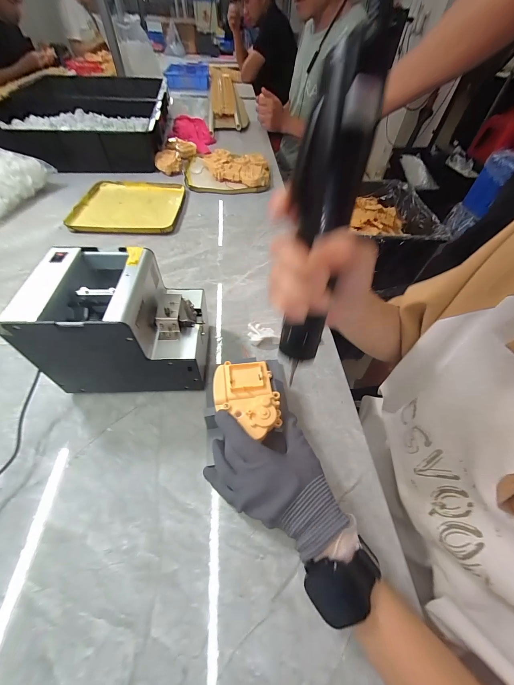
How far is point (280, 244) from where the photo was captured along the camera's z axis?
0.58 meters

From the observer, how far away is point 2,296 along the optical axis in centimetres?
46.6

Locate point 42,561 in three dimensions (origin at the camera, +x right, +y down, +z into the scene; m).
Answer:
(-0.207, 0.212, 0.251)

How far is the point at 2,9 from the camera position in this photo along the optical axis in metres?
1.53

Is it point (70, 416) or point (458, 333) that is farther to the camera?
point (70, 416)

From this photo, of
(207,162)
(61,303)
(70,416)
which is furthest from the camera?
(207,162)

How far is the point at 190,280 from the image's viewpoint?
50.7cm

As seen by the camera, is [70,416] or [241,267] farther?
[241,267]

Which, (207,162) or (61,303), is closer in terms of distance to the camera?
(61,303)

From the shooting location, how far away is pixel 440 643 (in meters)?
0.20

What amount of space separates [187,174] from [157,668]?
953 millimetres

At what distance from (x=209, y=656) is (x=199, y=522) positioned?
95mm

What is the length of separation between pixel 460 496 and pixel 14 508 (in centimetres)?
46.4

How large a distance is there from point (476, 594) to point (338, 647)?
14.8 centimetres

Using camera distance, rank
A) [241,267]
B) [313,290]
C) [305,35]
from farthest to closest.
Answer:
[305,35] → [241,267] → [313,290]

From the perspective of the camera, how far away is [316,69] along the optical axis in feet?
2.94

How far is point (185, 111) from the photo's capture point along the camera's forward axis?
116.4cm

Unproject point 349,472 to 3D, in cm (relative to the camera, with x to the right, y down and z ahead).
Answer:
(11.0, 15.6, 31.0)

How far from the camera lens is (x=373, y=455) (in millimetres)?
401

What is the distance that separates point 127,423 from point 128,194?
637 millimetres

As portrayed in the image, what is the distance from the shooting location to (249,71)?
1.61 metres

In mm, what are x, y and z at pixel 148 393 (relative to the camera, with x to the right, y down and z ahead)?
(-149, 70, 358)

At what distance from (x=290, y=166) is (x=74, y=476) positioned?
1.30m
